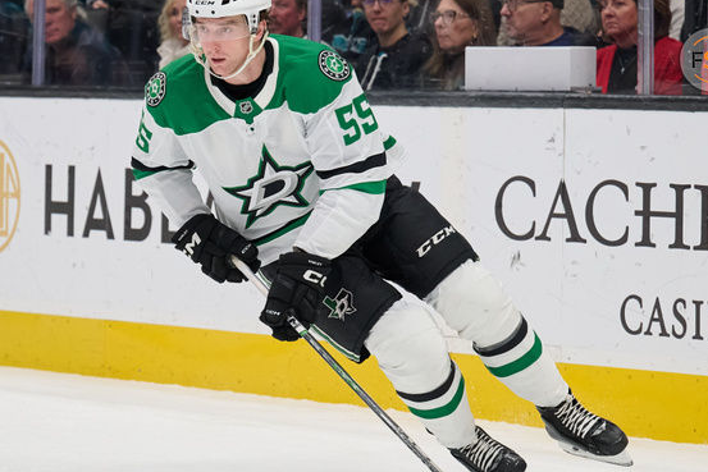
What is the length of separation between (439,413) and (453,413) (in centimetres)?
3

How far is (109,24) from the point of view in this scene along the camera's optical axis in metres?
10.8

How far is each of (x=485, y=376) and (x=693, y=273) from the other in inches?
40.7

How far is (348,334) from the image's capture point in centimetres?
698

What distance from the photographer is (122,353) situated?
1067cm

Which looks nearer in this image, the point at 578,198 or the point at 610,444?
the point at 610,444

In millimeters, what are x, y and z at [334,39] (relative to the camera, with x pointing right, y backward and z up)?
(-59, -9958, 601)

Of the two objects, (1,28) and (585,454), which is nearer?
(585,454)

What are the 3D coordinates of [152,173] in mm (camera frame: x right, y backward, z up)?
(-456, -7405, 142)

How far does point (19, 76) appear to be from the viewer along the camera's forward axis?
1117cm

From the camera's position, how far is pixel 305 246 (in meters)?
6.80

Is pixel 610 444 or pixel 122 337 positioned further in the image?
pixel 122 337

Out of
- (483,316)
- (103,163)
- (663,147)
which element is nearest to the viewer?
(483,316)

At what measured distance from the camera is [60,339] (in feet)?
35.9

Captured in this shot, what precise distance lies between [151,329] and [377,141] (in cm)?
372

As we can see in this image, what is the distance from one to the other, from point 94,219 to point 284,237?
3.46m

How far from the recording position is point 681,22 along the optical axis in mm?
8697

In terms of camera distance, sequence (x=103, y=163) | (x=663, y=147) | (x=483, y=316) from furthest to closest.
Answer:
(x=103, y=163) > (x=663, y=147) > (x=483, y=316)

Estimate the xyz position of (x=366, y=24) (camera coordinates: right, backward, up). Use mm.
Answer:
(39, -9857, 637)

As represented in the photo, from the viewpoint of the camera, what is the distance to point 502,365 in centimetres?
733

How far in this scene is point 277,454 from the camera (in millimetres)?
8276

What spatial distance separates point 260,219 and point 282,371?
271cm

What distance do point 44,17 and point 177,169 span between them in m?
3.82
